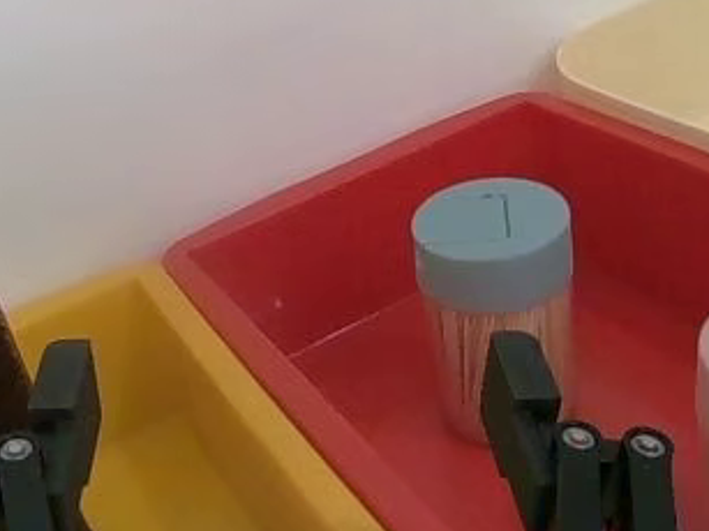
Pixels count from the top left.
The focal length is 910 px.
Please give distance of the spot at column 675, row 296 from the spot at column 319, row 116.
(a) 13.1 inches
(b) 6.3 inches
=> b
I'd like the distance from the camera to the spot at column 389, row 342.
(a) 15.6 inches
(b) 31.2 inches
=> a
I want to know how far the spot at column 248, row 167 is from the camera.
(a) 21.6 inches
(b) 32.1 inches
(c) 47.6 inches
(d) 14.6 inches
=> d
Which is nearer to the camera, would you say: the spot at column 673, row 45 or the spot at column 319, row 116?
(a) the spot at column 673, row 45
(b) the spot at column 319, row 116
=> b
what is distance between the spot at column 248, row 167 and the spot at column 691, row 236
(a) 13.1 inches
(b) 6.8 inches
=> b
